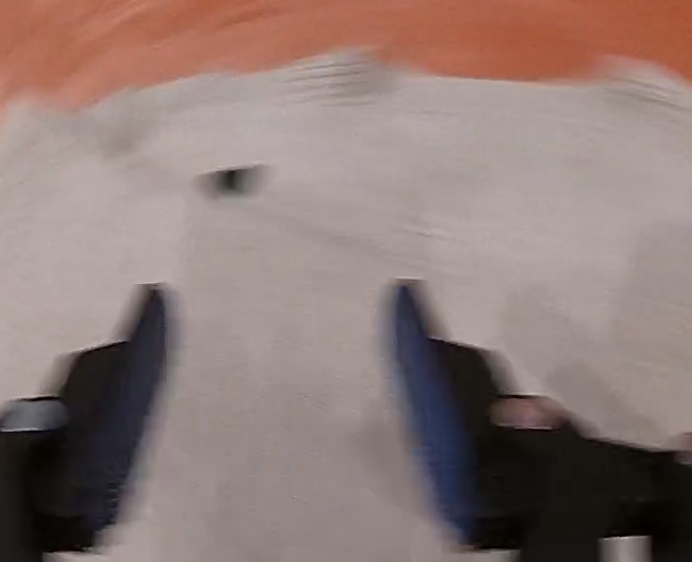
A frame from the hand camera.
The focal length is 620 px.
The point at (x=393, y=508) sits 19.2 cm from the camera.
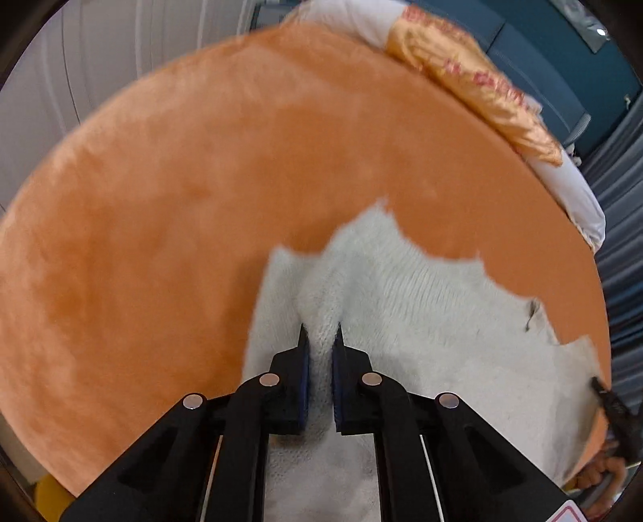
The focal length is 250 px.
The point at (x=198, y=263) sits 15.0 cm from the camera.
